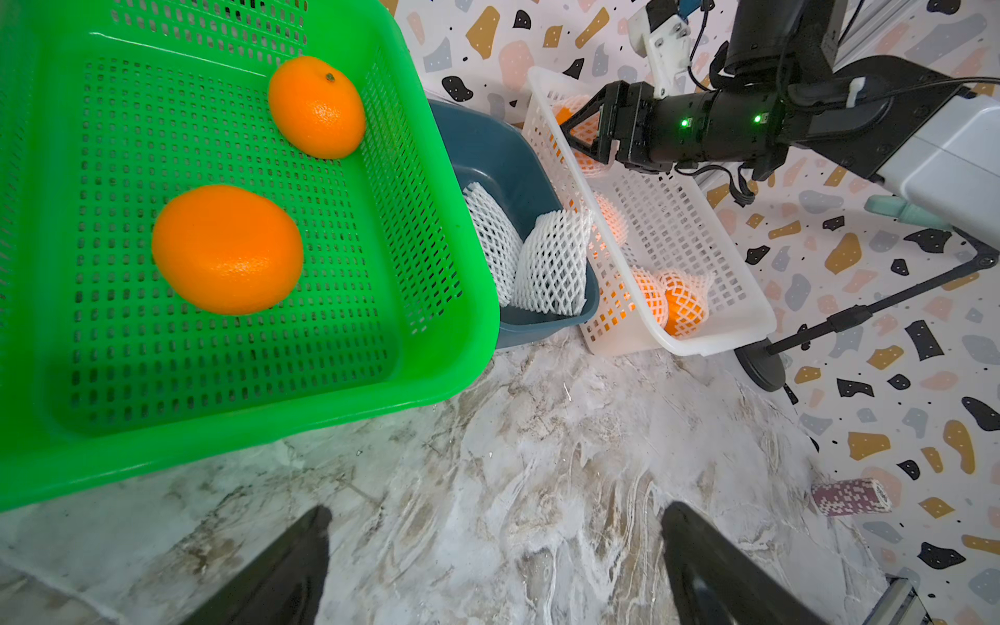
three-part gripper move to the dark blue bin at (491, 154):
0.3 cm to the left; 6.9 cm up; 38.0 cm forward.
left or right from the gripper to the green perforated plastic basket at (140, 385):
Left.
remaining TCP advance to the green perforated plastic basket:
9.8 cm.
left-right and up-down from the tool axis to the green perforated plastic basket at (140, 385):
19.7 cm to the left; 2.8 cm down.
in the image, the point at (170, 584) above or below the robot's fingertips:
Below.
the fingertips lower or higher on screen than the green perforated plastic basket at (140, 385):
Lower.
